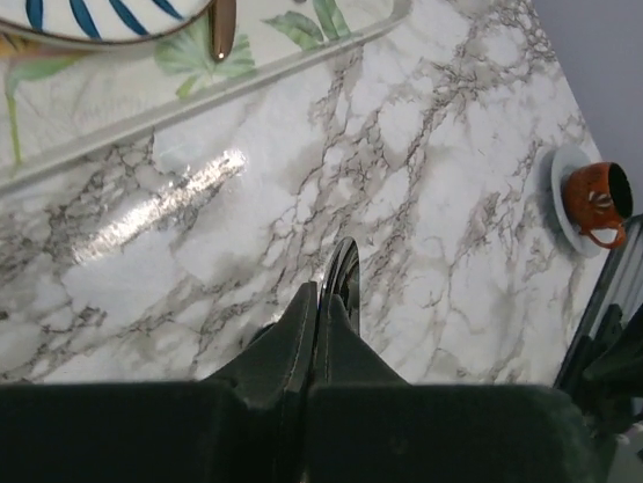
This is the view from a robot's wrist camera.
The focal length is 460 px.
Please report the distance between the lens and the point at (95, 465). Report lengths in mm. 31 millimetres
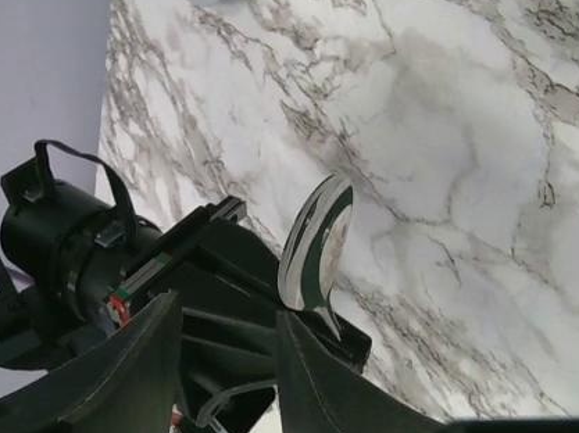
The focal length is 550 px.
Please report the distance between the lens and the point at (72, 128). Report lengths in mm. 735 millimetres
